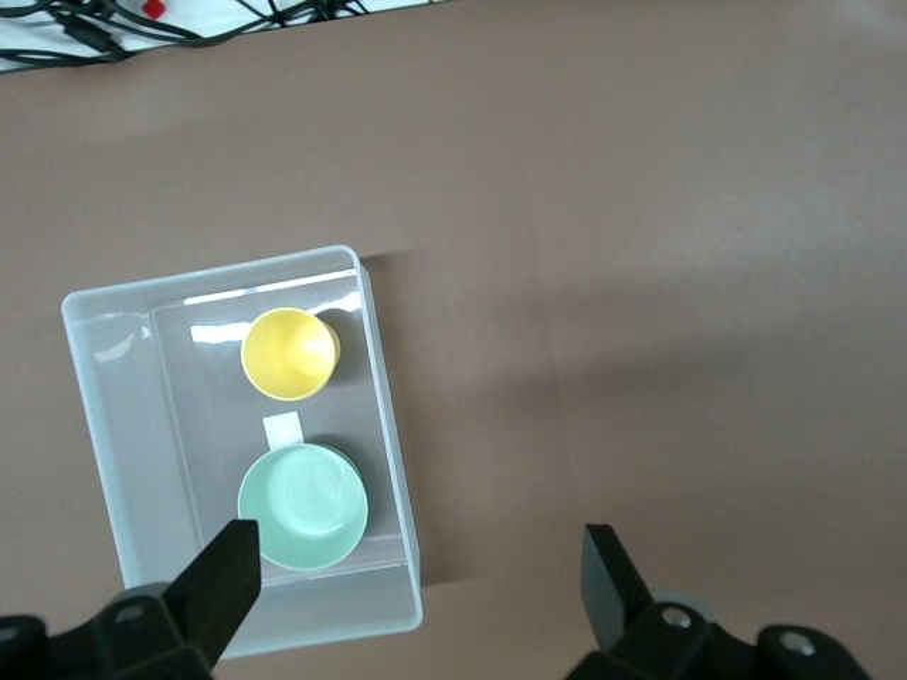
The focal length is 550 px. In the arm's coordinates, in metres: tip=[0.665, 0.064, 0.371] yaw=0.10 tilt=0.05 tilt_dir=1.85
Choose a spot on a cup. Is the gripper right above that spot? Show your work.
Cup: at (288, 353)
Going straight down, the gripper lands at: (452, 396)
Gap right in the image ≈ -0.153 m
Gap up in the image ≈ 0.047 m
Image right, in the arm's axes = (cos(yaw), sin(yaw)) = (cos(0.10), sin(0.10)) = (0.995, 0.100)
Image up, in the arm's axes = (-sin(yaw), cos(yaw)) = (-0.100, 0.995)
Move = gap right × image right + gap up × image up = -0.153 × (0.995, 0.100) + 0.047 × (-0.100, 0.995) = (-0.157, 0.031) m
New position = tip + move = (0.665, 0.064) + (-0.157, 0.031) = (0.508, 0.095) m
Distance to move = √((-0.157)² + 0.031²) = 0.160 m
Lined up (within 0.02 m)? 0.160 ≥ 0.02, so no
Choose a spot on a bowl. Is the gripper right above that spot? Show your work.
Bowl: at (302, 507)
Going straight down, the gripper lands at: (452, 396)
Gap right in the image ≈ -0.152 m
Gap up in the image ≈ -0.108 m
Image right, in the arm's axes = (cos(yaw), sin(yaw)) = (cos(0.10), sin(0.10)) = (0.995, 0.100)
Image up, in the arm's axes = (-sin(yaw), cos(yaw)) = (-0.100, 0.995)
Move = gap right × image right + gap up × image up = -0.152 × (0.995, 0.100) + (-0.108) × (-0.100, 0.995) = (-0.140, -0.123) m
New position = tip + move = (0.665, 0.064) + (-0.140, -0.123) = (0.525, -0.059) m
Distance to move = √((-0.140)² + (-0.123)²) = 0.186 m
Lined up (within 0.02 m)? 0.186 ≥ 0.02, so no
